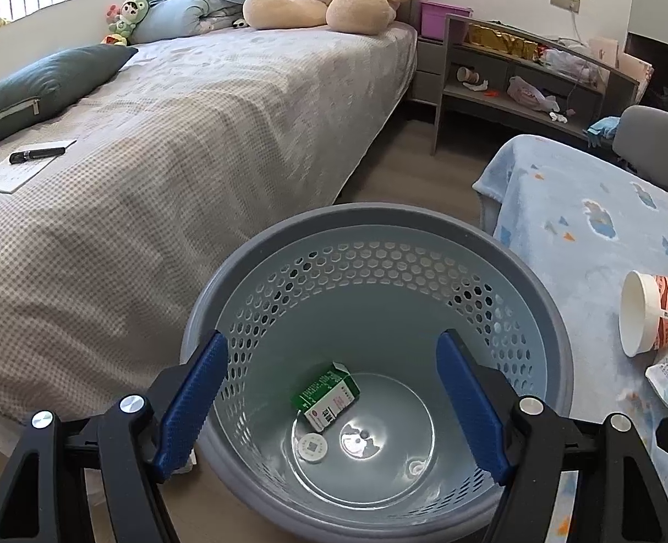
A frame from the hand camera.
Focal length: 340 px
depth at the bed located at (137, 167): 32 cm.
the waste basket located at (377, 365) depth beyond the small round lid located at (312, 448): 6 cm.
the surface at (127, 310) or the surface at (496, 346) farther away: The surface at (127, 310).
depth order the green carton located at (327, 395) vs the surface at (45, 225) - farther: The green carton located at (327, 395).
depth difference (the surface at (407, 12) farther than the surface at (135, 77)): 69 cm.
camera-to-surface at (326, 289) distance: 34 cm.
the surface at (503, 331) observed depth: 26 cm.
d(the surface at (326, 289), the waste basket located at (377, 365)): 16 cm.
